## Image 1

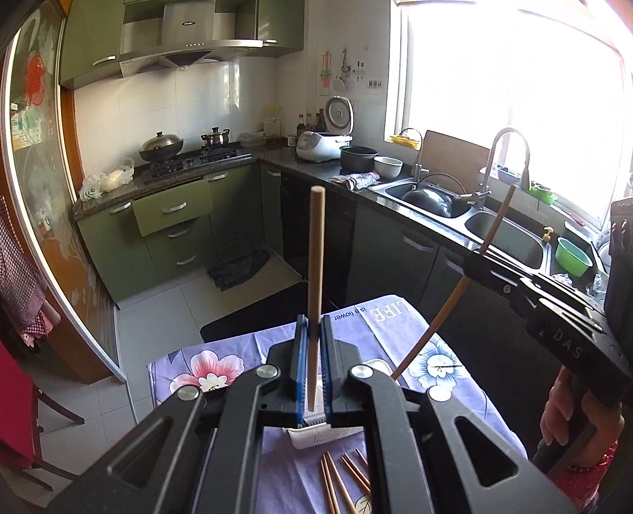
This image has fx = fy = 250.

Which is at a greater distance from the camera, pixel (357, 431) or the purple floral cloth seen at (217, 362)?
That's the purple floral cloth seen at (217, 362).
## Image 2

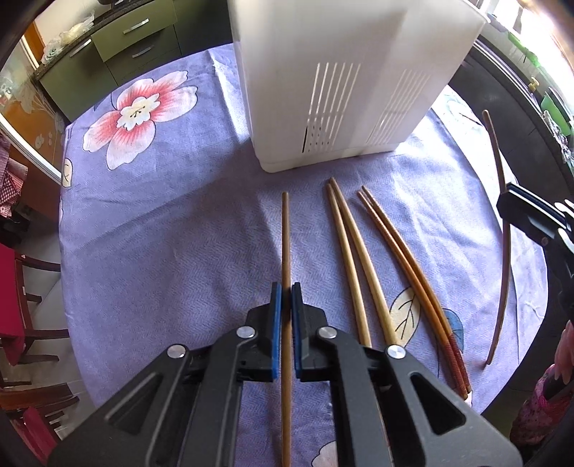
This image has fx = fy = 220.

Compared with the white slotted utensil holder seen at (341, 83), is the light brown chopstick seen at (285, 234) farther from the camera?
yep
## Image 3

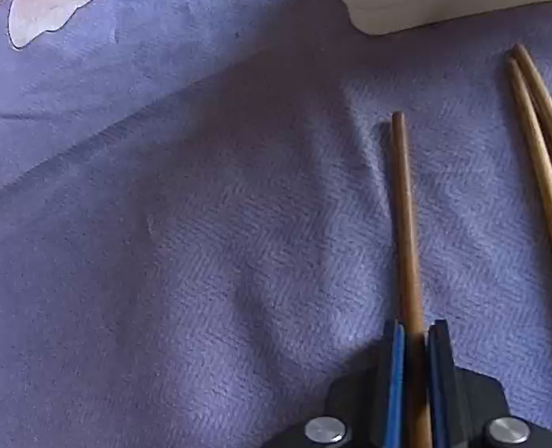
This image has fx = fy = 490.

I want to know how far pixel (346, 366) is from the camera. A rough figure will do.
Around 13 centimeters.
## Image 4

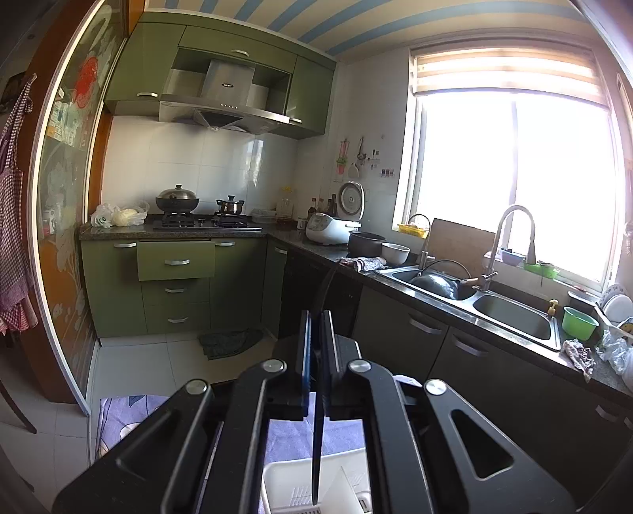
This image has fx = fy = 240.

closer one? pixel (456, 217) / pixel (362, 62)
Pixel (456, 217) is nearer.
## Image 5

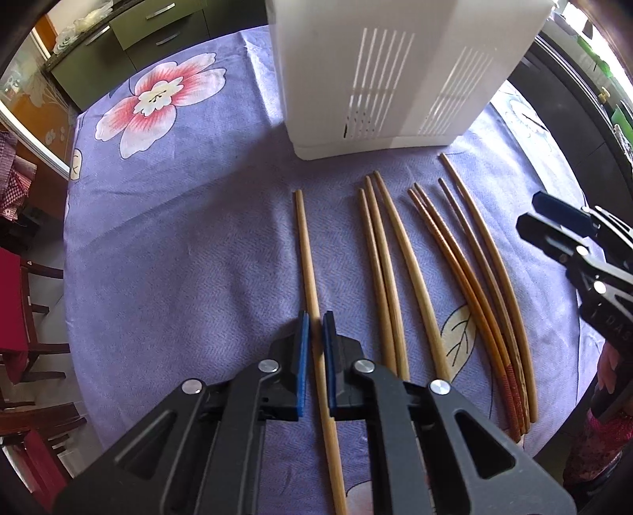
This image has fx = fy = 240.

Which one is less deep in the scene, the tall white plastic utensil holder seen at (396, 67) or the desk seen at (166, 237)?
the tall white plastic utensil holder
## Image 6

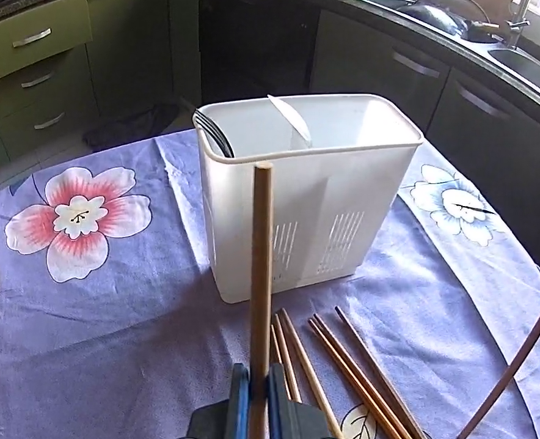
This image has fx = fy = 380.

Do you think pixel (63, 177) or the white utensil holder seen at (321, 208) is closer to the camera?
I'd say the white utensil holder seen at (321, 208).
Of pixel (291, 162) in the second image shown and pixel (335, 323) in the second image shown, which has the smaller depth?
Going with pixel (335, 323) in the second image shown.
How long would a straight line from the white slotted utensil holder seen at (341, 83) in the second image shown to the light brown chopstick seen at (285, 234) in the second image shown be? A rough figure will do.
About 10 centimeters.
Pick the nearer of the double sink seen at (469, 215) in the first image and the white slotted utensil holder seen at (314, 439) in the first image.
The white slotted utensil holder, it seems.
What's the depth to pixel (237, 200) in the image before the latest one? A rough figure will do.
Approximately 15 centimeters.
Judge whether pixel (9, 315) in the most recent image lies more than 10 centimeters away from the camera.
yep
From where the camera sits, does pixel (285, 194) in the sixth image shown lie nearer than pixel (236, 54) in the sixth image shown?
yep
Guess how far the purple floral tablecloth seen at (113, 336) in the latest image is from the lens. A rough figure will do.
Maybe 29 centimeters.
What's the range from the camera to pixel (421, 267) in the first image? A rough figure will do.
Somewhere near 88 centimeters.
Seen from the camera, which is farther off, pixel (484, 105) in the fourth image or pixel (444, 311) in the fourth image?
Pixel (484, 105) in the fourth image lies farther out.
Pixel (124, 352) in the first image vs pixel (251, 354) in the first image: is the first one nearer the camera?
nope
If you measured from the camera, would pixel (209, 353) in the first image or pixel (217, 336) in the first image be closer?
I'd say pixel (209, 353) in the first image.
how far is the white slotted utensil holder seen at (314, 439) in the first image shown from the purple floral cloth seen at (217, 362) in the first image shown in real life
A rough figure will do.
It's about 27 centimeters.
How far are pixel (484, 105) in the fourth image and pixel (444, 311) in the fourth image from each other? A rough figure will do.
roughly 132 centimeters
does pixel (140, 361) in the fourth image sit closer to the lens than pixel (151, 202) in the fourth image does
yep
